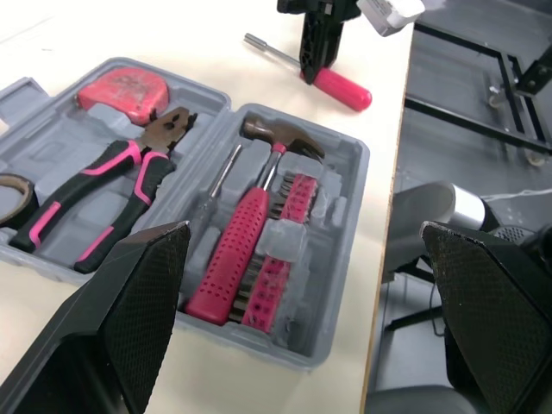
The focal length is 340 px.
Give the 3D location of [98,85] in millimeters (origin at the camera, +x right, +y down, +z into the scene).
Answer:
(-146, -98, 276)

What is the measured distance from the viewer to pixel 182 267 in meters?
0.095

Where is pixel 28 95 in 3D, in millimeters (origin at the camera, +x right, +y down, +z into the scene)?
(-181, -80, 245)

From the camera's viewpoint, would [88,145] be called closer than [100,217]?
No

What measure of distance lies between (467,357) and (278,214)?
169 mm

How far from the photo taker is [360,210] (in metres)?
0.267

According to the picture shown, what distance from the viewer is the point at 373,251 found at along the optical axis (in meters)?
0.247

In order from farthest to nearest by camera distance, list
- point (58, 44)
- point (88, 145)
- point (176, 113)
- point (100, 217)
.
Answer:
point (58, 44) > point (176, 113) > point (88, 145) > point (100, 217)

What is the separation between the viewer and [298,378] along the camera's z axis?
0.602 feet

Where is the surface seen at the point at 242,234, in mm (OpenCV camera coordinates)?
(-22, 18, 220)

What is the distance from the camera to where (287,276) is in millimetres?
211

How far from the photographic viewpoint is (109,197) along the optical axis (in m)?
0.223

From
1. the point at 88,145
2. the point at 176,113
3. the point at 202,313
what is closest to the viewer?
the point at 202,313

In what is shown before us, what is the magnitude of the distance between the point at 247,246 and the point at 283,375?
78 mm

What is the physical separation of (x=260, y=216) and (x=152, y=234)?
0.152m

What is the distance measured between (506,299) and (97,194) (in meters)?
0.229

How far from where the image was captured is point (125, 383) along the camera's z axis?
0.203 feet

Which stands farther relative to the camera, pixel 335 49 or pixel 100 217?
pixel 335 49

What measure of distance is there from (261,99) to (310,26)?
89 millimetres

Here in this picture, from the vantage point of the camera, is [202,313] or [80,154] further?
[80,154]

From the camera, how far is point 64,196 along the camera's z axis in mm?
212

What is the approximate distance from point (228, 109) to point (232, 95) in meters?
0.042

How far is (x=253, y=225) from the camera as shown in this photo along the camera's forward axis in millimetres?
226
